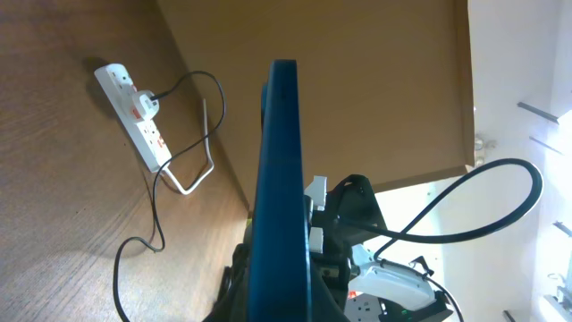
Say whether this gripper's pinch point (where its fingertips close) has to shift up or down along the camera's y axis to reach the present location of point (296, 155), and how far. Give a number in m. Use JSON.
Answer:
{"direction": "up", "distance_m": 0.036}

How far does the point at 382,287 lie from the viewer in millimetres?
403

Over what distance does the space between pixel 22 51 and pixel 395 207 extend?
3.035 metres

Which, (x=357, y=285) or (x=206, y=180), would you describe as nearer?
(x=357, y=285)

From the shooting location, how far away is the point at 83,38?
18.95 inches

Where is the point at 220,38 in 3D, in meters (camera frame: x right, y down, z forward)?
(-0.192, -0.353, 0.834)

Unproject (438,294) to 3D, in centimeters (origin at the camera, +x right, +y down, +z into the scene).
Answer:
(23.0, 20.2, 43.7)

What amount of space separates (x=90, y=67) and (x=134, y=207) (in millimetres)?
245

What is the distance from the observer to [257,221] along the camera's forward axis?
0.249ft

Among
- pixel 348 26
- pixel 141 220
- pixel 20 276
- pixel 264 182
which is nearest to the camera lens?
pixel 264 182

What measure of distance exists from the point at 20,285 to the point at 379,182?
0.908 metres

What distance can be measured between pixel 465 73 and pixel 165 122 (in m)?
0.813

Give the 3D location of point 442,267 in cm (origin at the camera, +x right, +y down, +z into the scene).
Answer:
(176.4, 120.1, 325.4)

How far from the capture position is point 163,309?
489mm

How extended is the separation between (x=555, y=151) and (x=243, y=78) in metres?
2.965

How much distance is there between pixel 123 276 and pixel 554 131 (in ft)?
10.806

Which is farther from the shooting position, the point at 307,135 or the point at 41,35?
the point at 307,135

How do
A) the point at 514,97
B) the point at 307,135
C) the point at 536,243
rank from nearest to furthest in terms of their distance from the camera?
the point at 307,135 → the point at 514,97 → the point at 536,243

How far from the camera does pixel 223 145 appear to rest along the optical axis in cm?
98.1

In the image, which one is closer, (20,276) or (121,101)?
(20,276)

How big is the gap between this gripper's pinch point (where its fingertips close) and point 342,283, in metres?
0.176

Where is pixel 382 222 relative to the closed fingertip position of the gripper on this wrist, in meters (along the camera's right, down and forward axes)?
(0.100, 0.029, 0.205)

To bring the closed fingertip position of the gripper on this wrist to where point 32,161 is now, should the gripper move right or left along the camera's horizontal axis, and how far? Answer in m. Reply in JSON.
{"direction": "left", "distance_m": 0.303}

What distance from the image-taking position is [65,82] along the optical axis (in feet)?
1.385

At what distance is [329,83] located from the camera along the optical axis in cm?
85.6

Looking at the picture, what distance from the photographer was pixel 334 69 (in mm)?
837

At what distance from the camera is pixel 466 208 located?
296.6cm
